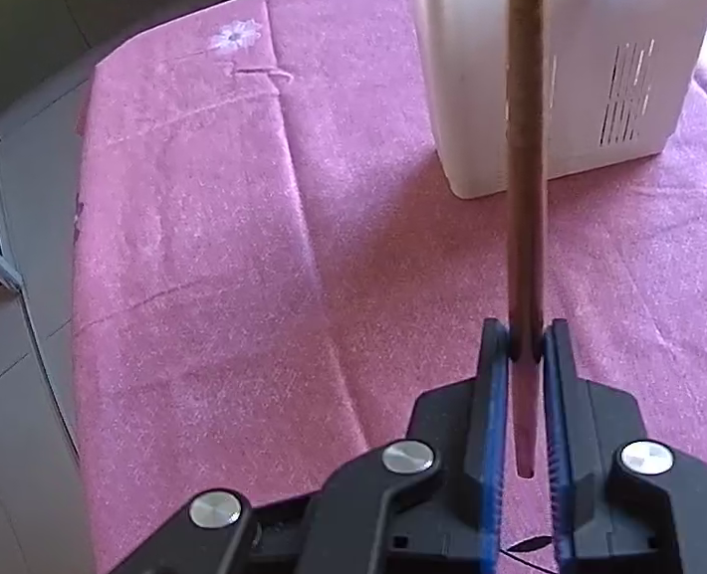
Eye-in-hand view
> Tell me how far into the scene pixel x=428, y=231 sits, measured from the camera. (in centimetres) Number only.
32.7
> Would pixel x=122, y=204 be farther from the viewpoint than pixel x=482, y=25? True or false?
True.
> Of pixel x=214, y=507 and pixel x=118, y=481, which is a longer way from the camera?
pixel x=118, y=481
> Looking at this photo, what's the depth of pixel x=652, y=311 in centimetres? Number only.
27.6
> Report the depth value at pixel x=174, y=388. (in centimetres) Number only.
31.2
